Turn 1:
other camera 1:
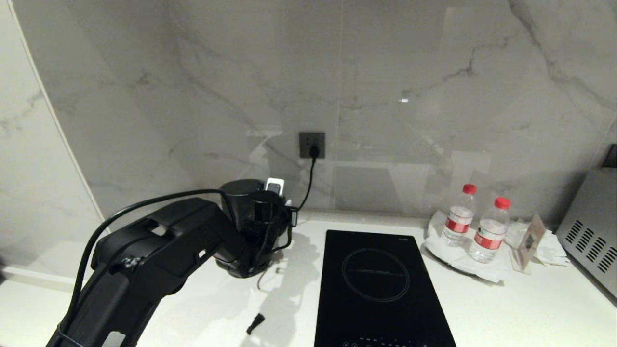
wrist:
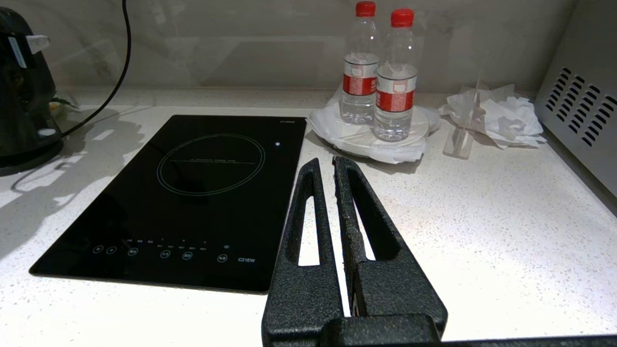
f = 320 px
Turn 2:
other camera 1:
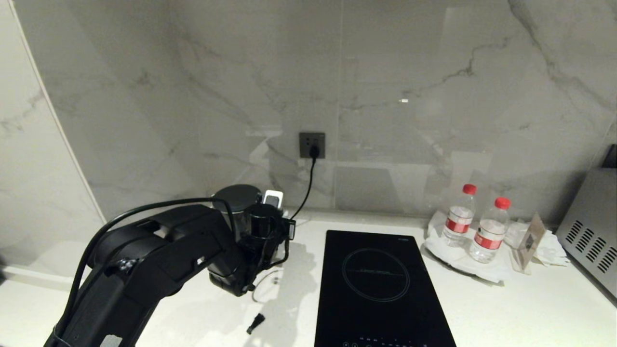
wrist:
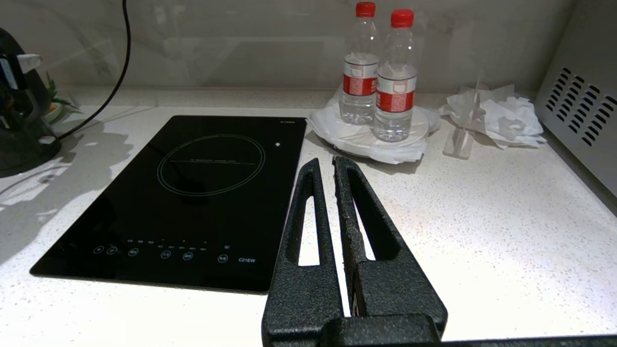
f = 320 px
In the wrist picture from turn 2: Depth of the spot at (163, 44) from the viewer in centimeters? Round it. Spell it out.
sixty-eight centimetres
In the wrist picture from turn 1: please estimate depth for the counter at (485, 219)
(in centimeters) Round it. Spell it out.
forty-four centimetres
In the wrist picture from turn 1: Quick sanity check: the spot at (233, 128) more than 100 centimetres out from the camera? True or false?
false
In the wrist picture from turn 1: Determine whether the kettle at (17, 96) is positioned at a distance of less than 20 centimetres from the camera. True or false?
false
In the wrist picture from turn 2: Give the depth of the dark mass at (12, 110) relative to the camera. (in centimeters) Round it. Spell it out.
fifty centimetres
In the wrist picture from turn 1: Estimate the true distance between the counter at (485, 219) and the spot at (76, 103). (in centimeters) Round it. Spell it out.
eighty-nine centimetres
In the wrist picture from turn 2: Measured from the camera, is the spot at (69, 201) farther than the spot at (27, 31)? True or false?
false
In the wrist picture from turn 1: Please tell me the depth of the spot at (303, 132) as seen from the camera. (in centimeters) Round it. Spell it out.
sixty-three centimetres
